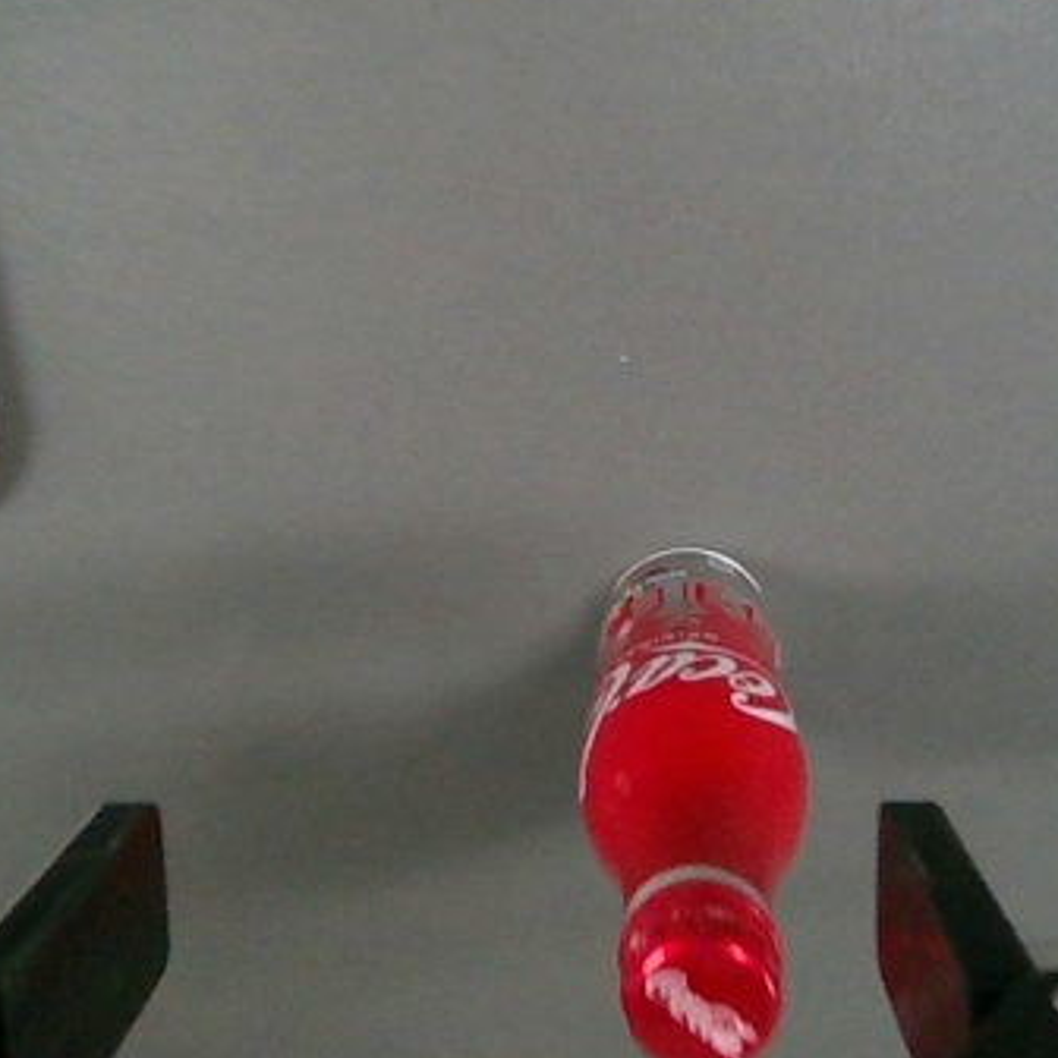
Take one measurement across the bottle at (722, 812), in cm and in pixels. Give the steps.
Actual span ≈ 4.4 cm
Endpoints: (584, 812), (804, 812)
Span in the image = 804 - 584 = 220 px
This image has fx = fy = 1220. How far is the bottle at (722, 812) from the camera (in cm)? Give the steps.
Distance = focal length × actual span / span in the image = 1220 × 4.4 / 220 = 24.4 cm
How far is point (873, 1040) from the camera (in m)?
0.39
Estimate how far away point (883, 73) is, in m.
0.34
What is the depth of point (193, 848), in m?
0.39
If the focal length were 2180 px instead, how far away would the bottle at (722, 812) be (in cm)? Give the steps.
Distance = focal length × actual span / span in the image = 2180 × 4.4 / 220 = 43.6 cm
